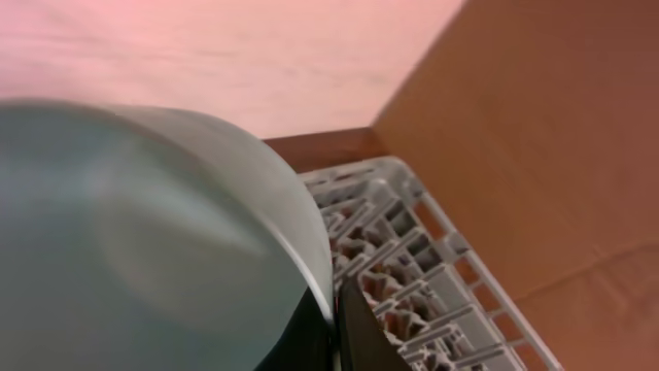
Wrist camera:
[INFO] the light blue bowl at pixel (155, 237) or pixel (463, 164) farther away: Pixel (463, 164).
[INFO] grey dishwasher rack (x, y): (412, 269)
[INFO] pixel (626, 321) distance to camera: 0.43 m.
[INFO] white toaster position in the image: Not in view.
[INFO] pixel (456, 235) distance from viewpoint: 0.44 m.
